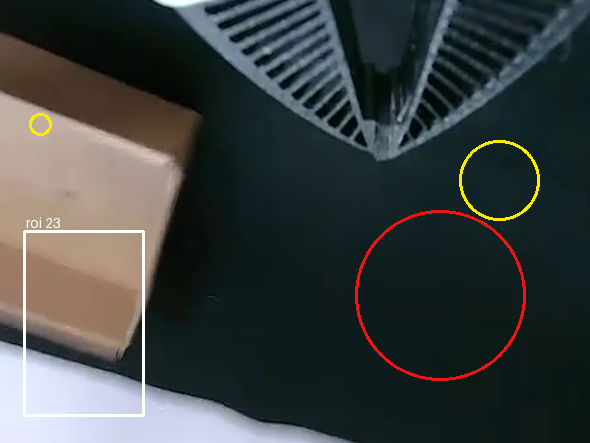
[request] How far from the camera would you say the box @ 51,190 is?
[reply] 0.323 m
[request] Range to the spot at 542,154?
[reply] 0.256 m
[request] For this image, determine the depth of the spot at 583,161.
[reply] 0.255 m
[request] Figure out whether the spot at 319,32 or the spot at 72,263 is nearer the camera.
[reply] the spot at 319,32
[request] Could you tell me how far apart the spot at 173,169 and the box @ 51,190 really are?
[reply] 0.113 m
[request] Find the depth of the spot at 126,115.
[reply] 0.249 m
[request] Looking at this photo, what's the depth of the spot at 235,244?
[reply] 0.330 m
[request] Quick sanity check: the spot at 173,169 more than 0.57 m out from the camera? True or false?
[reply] false
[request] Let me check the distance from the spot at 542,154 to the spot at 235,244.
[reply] 0.174 m
